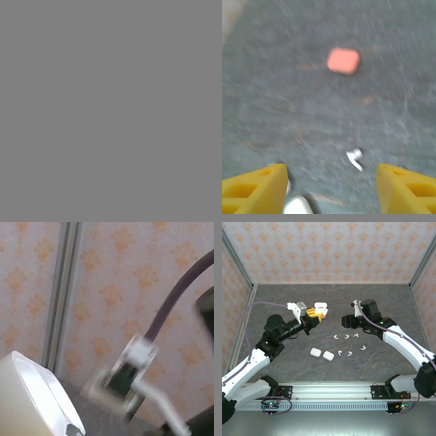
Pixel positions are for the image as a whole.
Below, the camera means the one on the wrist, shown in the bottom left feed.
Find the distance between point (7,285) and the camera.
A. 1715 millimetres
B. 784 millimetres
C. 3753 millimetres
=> B
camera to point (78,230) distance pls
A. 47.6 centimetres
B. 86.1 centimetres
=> B
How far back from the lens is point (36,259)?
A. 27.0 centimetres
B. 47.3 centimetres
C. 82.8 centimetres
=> C
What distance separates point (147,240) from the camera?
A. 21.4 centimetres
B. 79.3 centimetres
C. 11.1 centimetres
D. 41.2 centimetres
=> B
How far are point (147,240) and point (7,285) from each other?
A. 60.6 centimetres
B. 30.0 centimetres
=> B
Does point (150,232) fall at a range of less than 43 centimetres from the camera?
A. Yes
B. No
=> B
